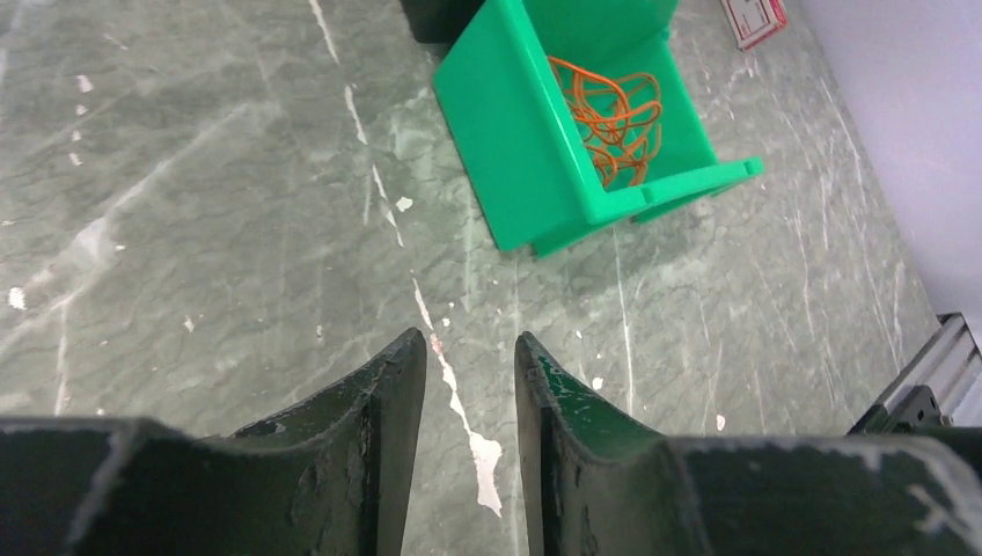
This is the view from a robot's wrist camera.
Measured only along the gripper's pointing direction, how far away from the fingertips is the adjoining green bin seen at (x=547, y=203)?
~84mm
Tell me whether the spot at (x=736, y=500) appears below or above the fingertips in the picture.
below
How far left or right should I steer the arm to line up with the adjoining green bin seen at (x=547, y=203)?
30mm right
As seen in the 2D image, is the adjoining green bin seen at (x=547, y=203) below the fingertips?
no
